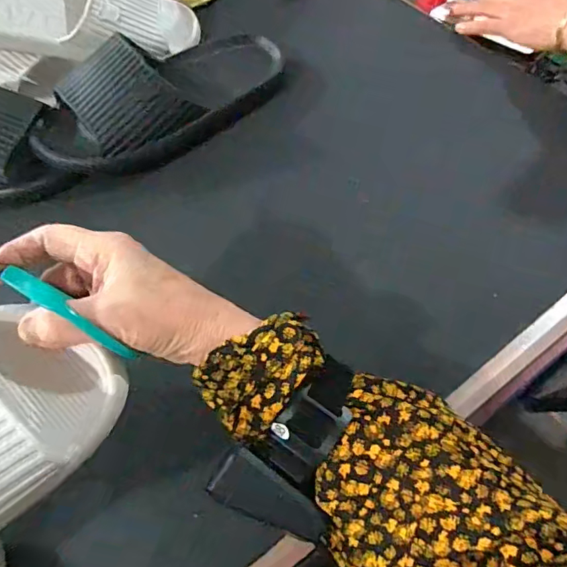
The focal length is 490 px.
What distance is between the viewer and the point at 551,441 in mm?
1129

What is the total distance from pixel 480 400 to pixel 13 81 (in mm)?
541

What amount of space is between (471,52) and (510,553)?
1.859 ft

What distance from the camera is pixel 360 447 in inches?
10.65

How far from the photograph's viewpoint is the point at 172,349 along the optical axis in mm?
284

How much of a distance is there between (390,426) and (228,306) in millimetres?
117

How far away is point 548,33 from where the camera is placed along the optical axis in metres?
0.472

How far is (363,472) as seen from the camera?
269 mm

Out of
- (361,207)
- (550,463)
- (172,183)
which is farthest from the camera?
(550,463)

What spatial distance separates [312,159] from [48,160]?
259 mm

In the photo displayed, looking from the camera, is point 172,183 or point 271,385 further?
point 172,183

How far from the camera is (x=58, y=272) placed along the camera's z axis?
0.987 feet

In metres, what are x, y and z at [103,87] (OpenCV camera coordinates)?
(-0.165, -0.184, 0.461)

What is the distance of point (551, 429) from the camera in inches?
44.60

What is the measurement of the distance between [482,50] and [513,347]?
415mm

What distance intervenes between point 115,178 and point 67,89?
9.2 cm

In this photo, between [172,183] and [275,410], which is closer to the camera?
[275,410]

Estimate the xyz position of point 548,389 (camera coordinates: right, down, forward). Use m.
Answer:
(0.653, 0.257, 1.151)

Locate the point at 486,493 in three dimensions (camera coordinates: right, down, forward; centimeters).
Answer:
(11.0, 11.2, 25.7)

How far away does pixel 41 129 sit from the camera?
0.473 meters

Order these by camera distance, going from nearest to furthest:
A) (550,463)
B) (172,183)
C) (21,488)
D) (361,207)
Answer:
1. (21,488)
2. (172,183)
3. (361,207)
4. (550,463)

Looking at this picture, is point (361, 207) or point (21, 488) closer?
point (21, 488)

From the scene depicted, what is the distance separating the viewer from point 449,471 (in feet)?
0.863
